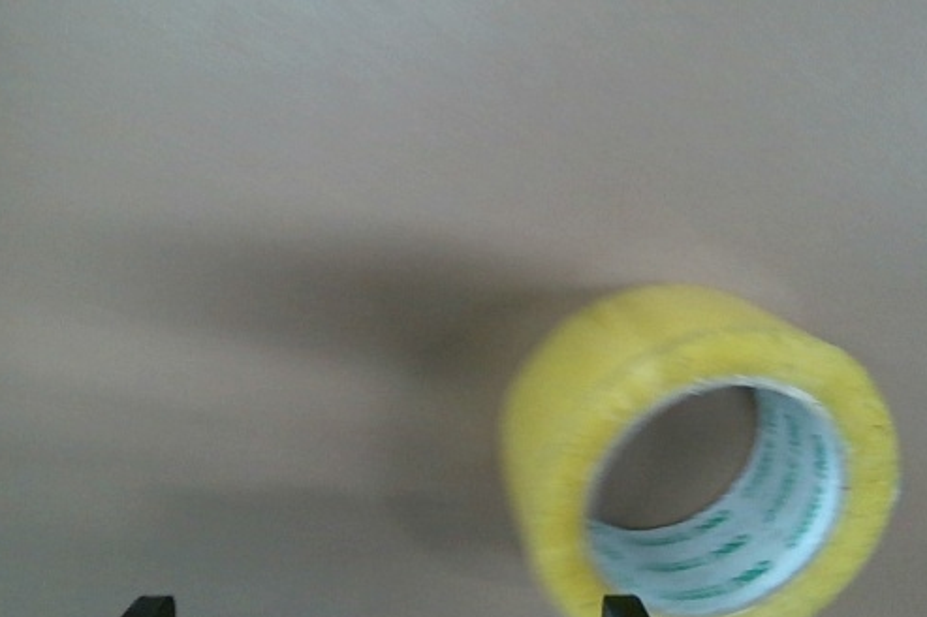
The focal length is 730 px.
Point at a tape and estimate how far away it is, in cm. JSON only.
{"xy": [704, 467], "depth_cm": 25.7}
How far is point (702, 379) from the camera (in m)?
0.193
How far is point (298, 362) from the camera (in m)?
0.230
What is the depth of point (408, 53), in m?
0.205
